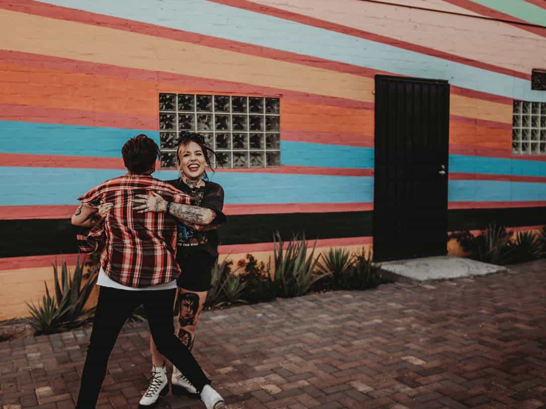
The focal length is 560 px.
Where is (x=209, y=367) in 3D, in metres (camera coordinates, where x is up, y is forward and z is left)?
(-1.32, 4.49, 0.51)

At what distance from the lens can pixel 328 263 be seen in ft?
23.7

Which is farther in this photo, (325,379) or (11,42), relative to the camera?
(11,42)

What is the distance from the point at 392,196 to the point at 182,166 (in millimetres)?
4799

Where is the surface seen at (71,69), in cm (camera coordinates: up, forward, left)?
(140, 590, 209)

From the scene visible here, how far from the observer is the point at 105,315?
3.28m

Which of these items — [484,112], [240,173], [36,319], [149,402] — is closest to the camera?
[149,402]

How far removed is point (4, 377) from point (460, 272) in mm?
5666

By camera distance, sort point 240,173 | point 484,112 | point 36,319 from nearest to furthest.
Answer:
point 36,319
point 240,173
point 484,112

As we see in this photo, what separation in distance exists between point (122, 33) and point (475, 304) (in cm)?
489

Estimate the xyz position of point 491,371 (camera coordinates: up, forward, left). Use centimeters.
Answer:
(-130, 431, -171)

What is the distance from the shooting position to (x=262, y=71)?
694 cm

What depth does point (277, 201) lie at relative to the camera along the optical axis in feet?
23.4

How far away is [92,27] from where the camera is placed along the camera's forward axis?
597 cm

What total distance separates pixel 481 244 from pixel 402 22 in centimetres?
351

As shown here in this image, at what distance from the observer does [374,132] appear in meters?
7.78

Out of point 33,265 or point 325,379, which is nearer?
point 325,379

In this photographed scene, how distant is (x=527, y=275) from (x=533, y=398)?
4210mm

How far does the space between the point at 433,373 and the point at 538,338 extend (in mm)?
1420

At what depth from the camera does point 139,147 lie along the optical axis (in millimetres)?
3371

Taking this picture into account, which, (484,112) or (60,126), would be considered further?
(484,112)

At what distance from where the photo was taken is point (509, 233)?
8957 millimetres

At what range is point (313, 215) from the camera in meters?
7.41
